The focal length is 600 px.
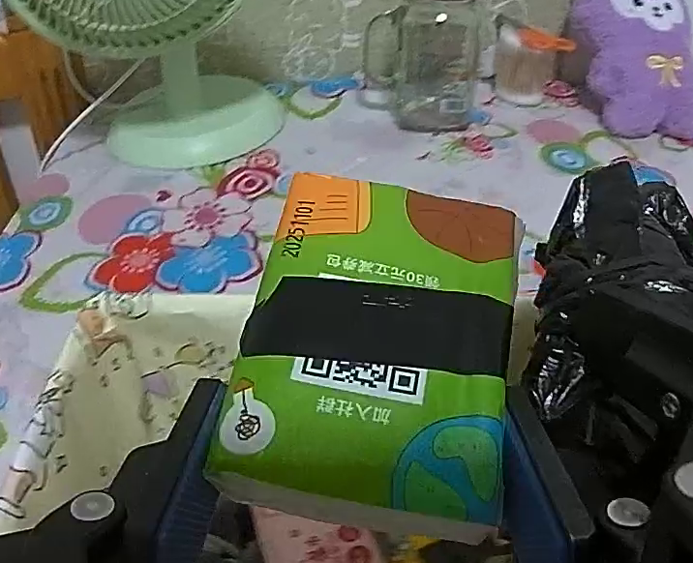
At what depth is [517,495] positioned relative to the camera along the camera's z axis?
3.71 inches

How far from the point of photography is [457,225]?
0.129m

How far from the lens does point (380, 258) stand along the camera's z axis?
0.399 feet

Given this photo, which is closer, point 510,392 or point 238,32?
point 510,392

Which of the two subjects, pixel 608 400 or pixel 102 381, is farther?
pixel 102 381

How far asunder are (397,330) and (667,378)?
0.167ft

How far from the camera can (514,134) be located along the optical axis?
0.539 meters

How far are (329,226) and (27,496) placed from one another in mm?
133

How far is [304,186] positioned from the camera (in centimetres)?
13.3

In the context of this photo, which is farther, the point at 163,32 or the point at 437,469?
the point at 163,32

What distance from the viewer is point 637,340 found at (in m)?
0.106

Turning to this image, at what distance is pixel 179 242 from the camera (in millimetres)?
421

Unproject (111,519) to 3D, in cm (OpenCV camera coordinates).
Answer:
(-3.4, 3.5, 7.6)

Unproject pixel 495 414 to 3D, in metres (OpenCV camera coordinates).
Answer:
(0.027, 0.024, 0.104)

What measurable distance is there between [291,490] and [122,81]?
24.92 inches

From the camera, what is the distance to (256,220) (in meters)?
0.439

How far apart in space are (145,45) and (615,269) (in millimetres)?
401

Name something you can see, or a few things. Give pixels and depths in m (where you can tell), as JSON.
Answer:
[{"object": "pale fabric basket", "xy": [117, 358], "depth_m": 0.231}, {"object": "table", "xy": [688, 182]}, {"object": "green tissue pack", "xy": [378, 329], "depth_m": 0.112}]
